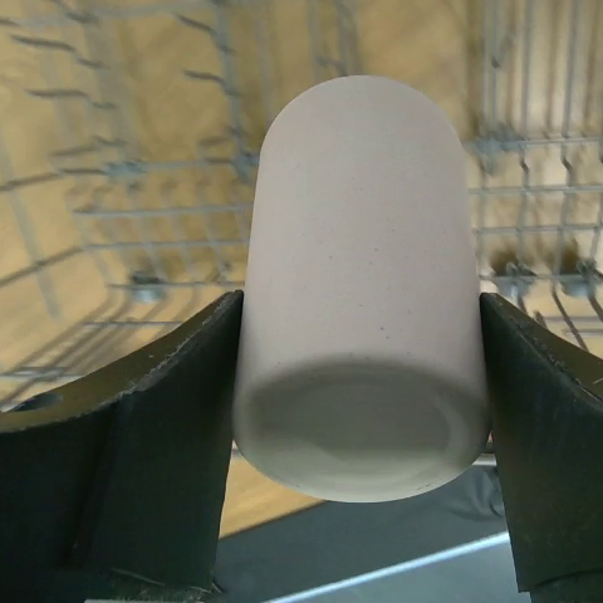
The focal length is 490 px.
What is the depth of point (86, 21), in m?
0.409
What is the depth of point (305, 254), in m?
0.117
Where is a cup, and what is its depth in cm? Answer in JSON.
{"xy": [362, 251], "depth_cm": 11.5}
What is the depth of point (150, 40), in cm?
40.3
